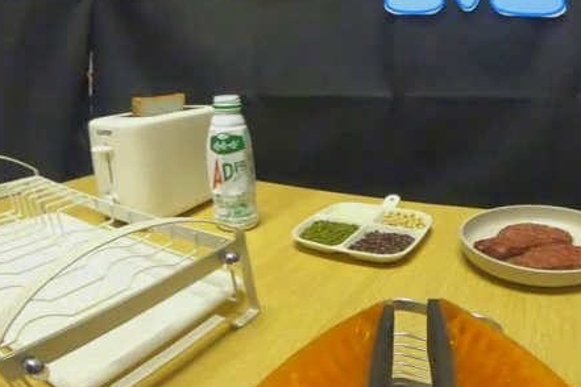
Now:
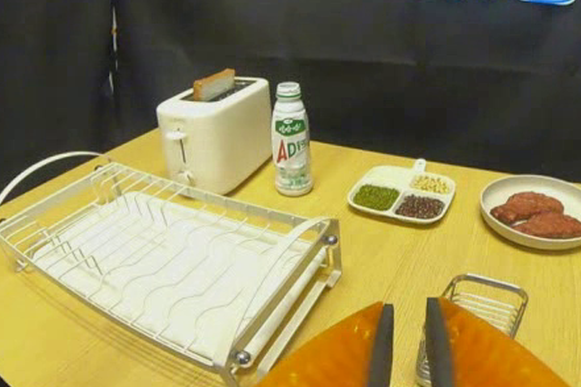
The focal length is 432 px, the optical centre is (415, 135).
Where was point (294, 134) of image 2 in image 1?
[230, 153]
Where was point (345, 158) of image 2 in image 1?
[307, 198]
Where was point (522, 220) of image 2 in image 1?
[517, 254]
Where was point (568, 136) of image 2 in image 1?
[576, 168]
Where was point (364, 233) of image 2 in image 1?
[304, 270]
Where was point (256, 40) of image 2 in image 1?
[224, 78]
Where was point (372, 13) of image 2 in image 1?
[343, 42]
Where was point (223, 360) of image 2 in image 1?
[3, 359]
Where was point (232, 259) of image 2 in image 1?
[125, 285]
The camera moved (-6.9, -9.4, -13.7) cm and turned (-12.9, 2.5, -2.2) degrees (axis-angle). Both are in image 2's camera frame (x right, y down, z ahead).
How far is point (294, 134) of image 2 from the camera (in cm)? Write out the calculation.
Match in image 1: (230, 153)
Lens distortion: too large to triangulate
Depth: about 61.8 cm
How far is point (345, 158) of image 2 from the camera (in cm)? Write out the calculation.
Match in image 1: (307, 198)
Lens distortion: too large to triangulate
Depth: about 82.0 cm
